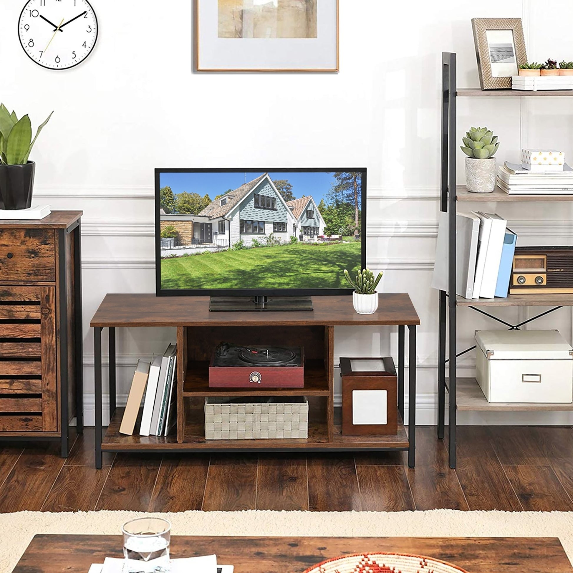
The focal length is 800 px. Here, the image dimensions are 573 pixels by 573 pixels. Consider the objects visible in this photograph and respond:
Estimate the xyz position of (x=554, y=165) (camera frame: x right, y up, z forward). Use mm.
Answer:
(1003, 454, 3006)

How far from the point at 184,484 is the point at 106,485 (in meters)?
0.29

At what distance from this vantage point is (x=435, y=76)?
336cm

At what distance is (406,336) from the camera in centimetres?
356

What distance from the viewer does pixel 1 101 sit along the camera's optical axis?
132 inches

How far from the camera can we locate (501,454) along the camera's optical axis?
3.28m

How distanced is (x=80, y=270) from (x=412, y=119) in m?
1.53

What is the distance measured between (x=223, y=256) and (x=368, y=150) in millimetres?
776

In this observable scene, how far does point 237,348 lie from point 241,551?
61.2 inches

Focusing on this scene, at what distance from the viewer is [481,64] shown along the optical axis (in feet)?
10.1

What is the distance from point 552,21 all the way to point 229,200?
4.99 feet

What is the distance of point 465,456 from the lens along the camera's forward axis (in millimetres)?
3254

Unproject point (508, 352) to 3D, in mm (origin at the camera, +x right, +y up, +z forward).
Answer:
(884, -262, 3205)

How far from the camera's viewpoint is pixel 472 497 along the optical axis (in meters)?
2.89

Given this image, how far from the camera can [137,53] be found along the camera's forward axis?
11.0 ft

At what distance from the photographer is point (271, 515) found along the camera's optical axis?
2742 millimetres

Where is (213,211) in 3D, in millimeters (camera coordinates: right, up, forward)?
(-289, 297, 3197)

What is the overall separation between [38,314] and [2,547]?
914 millimetres
